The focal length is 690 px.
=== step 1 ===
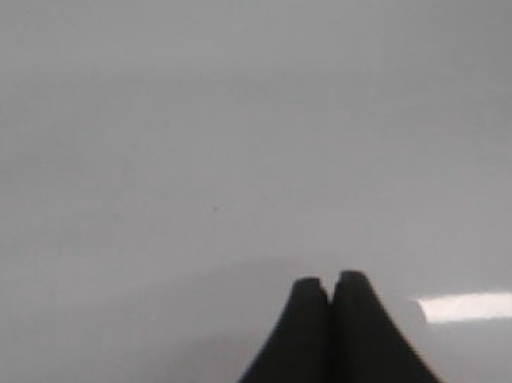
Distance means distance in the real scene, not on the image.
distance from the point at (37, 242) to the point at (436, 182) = 0.11 m
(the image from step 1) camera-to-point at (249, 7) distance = 0.19 m
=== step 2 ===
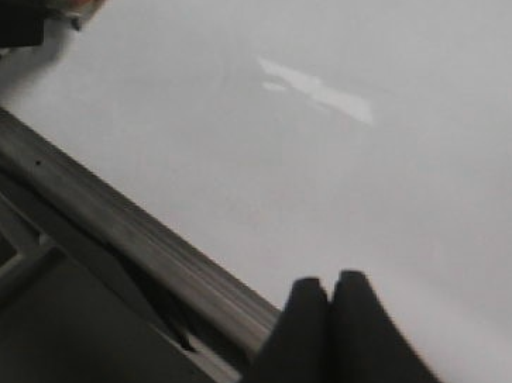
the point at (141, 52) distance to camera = 0.30 m
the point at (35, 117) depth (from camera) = 0.35 m
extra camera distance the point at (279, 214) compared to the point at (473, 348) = 0.04 m
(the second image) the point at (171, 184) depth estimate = 0.29 m
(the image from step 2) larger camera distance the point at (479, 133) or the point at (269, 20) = the point at (269, 20)
